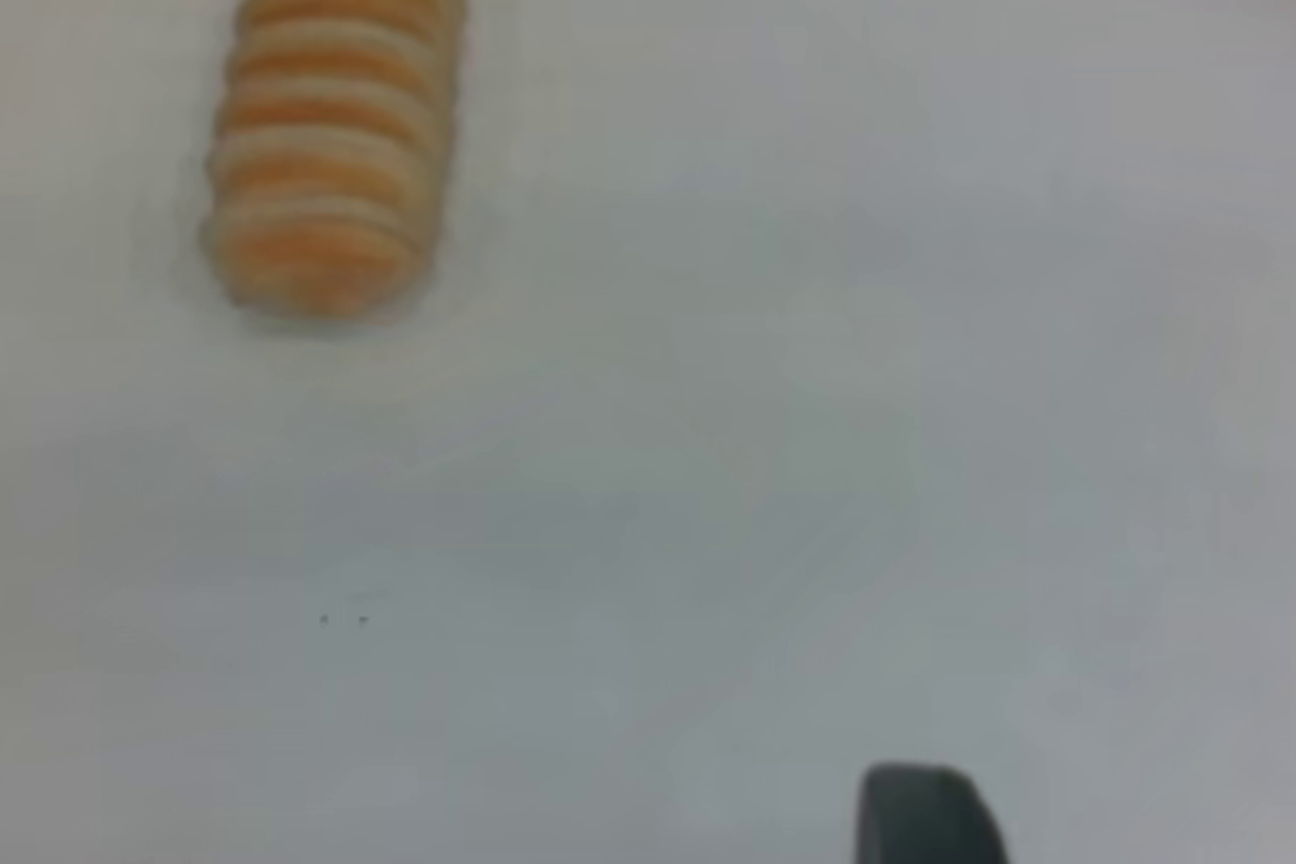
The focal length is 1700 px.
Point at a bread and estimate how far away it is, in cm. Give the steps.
Pixel: (335, 88)
Endpoints: (225, 72), (453, 106)
Span in the image = √((453 − 225)² + (106 − 72)²) = 231 px
Real span ≈ 6.3 cm
Depth = focal length × real span / span in the image = 1700 × 6.3 / 231 = 46.4 cm
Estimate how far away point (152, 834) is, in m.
0.42
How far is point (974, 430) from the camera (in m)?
0.47
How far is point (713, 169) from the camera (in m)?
0.51
